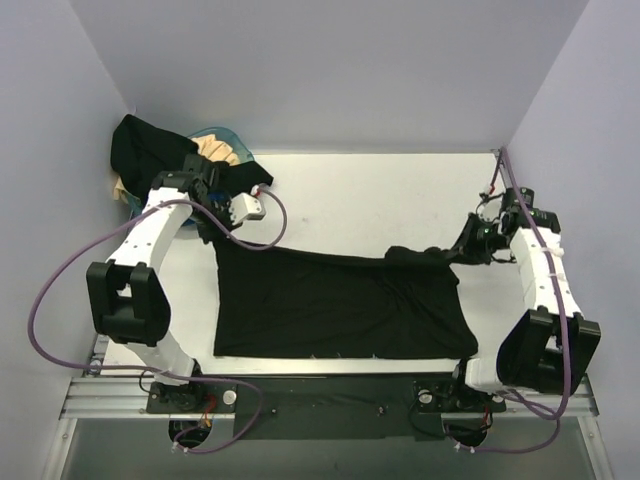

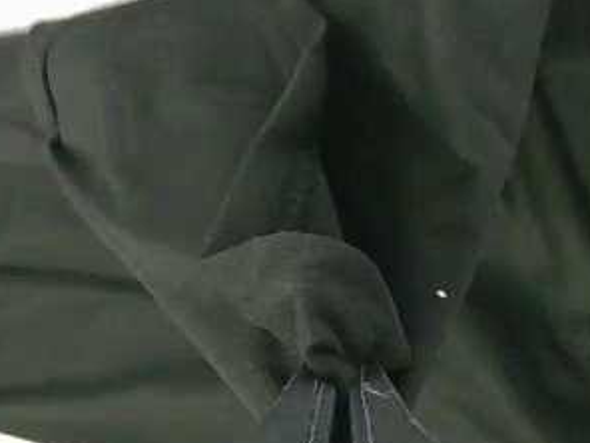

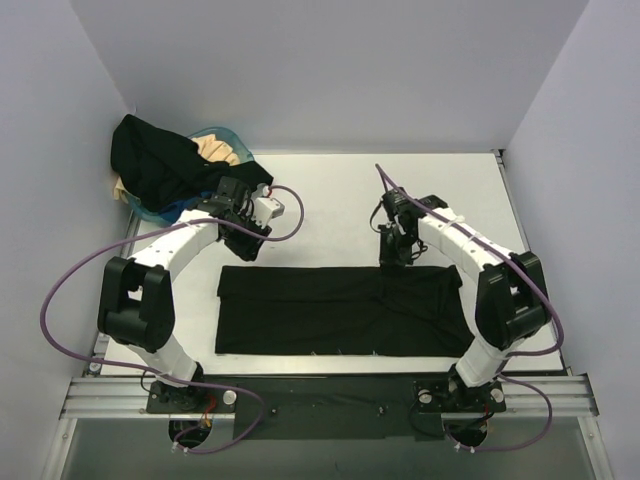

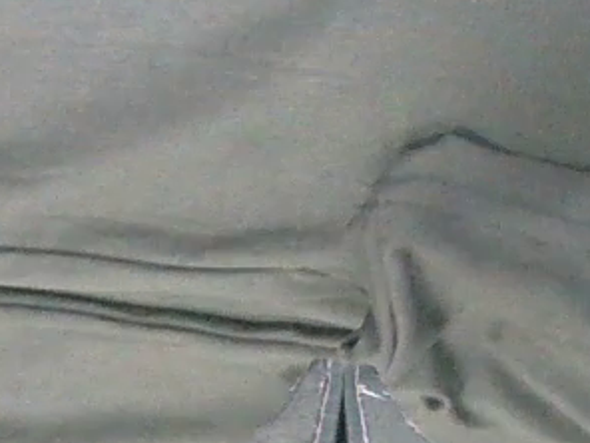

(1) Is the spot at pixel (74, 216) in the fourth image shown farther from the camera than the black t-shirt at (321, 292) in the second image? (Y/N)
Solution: Y.
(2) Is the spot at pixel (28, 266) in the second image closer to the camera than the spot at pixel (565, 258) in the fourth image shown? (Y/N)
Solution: N.
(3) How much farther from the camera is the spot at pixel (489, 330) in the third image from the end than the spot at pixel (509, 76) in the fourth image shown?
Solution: 102 mm.
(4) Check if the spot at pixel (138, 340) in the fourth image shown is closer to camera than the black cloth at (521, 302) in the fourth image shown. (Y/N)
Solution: N.
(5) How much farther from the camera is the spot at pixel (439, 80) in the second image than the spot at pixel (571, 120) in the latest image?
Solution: 36 mm.
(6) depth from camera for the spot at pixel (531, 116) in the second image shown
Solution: 249 mm.
